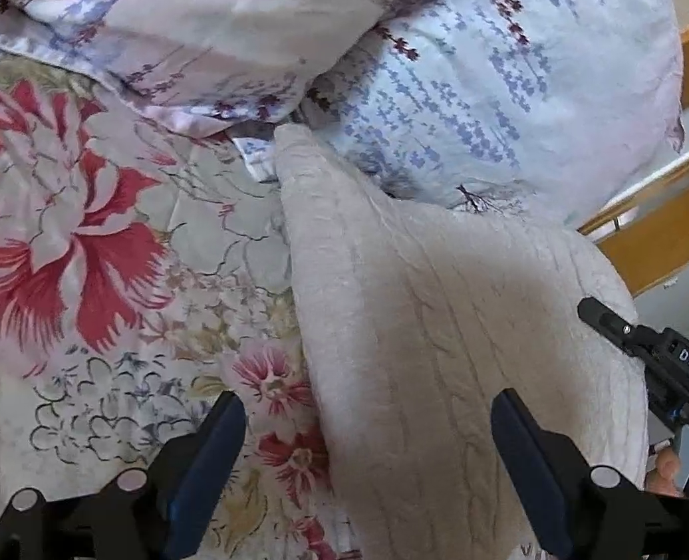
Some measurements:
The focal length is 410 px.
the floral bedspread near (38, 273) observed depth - 100 millimetres.
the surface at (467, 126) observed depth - 288 millimetres.
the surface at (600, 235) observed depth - 1504 millimetres.
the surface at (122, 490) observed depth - 68 millimetres.
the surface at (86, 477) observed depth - 83 millimetres.
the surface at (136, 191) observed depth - 146 millimetres.
